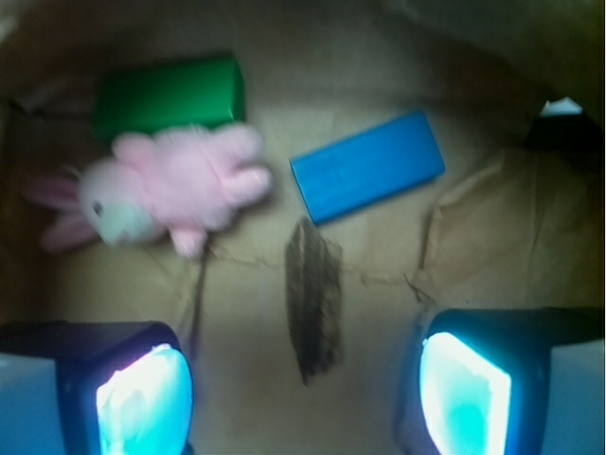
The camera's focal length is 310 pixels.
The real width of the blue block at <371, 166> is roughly 28 millimeters.
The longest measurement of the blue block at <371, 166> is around 61 millimeters.
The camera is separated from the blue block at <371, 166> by 132 millimeters.
